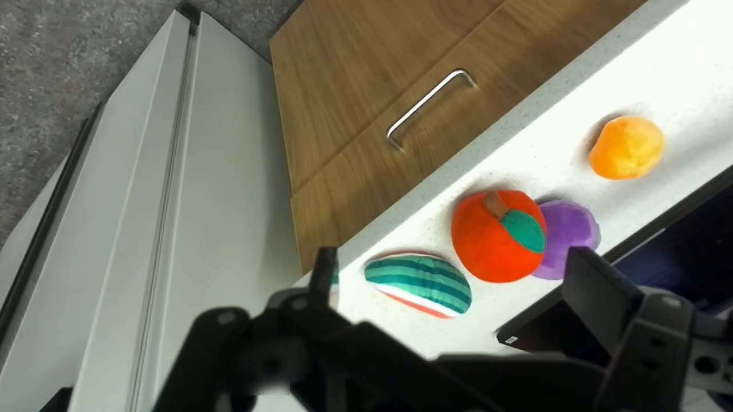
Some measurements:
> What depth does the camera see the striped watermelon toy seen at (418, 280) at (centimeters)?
It's roughly 38.4 centimetres from the lens.
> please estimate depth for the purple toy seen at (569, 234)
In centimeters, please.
About 37.0 centimetres from the camera.
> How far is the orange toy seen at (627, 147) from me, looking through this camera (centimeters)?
Maybe 33.3 centimetres.
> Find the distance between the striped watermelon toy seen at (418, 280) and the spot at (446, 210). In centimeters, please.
It's about 6.9 centimetres.
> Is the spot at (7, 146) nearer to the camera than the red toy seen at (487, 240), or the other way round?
Pretty sure it's the red toy seen at (487, 240).
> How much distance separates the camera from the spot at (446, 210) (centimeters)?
38.2 centimetres or so.
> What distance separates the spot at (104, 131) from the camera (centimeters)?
87.2 centimetres from the camera.
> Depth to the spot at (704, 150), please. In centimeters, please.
Roughly 40.7 centimetres from the viewpoint.
